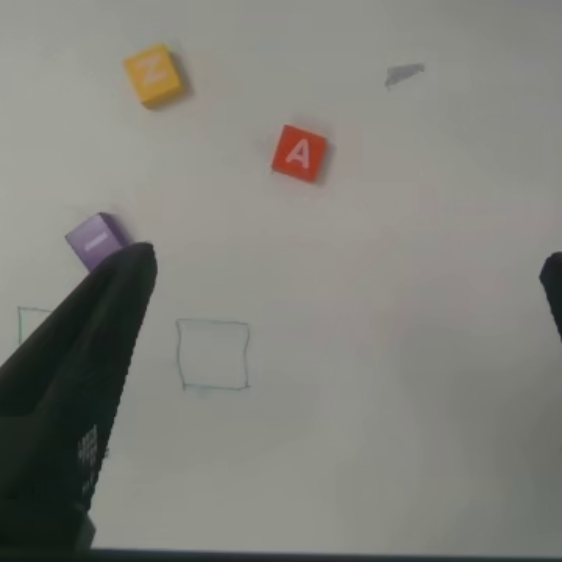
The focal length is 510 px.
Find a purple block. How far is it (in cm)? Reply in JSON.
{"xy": [96, 239], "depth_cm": 33.4}
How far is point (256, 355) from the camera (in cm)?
35.9
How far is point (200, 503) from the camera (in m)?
0.365
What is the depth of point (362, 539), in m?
0.370
